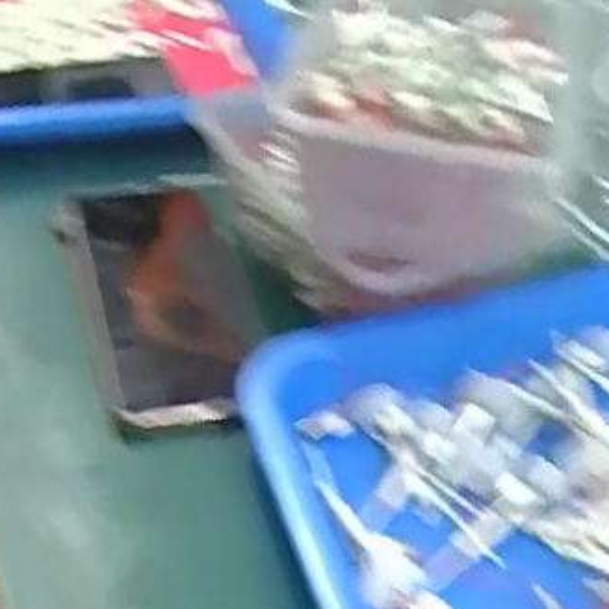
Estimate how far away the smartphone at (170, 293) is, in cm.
50.9
